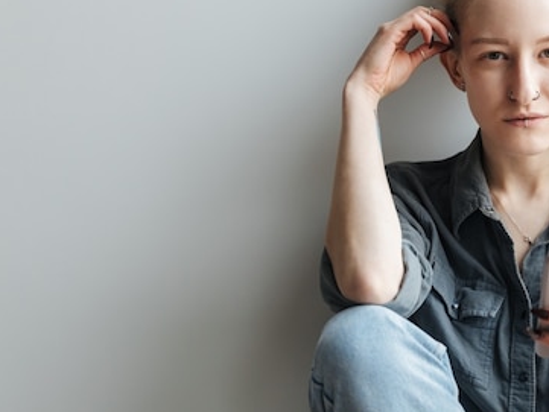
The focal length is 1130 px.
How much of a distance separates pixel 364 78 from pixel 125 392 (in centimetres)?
61

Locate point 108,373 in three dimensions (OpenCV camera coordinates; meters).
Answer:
(-0.24, 0.25, 1.68)

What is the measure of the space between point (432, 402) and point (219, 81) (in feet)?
2.02

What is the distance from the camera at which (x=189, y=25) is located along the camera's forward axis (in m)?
1.60

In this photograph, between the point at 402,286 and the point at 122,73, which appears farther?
the point at 122,73

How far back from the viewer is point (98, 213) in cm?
166

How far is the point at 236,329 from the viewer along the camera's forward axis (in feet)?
5.42

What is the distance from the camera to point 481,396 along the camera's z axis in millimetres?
1376

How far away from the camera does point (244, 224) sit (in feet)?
5.34

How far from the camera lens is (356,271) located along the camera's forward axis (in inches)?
50.7

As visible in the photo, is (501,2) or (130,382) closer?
(501,2)

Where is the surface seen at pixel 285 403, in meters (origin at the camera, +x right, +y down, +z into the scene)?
(0.02, 0.29, 1.65)

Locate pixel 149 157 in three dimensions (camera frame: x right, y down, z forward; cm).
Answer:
(-18, -7, 163)

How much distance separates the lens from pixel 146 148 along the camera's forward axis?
1.63m

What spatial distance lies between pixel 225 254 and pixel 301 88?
26 cm

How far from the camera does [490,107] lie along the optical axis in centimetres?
133

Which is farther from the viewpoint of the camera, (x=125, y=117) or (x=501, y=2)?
(x=125, y=117)

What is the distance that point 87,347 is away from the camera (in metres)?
1.68

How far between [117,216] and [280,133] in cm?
27

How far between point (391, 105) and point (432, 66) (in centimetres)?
8

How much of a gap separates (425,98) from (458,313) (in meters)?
0.32
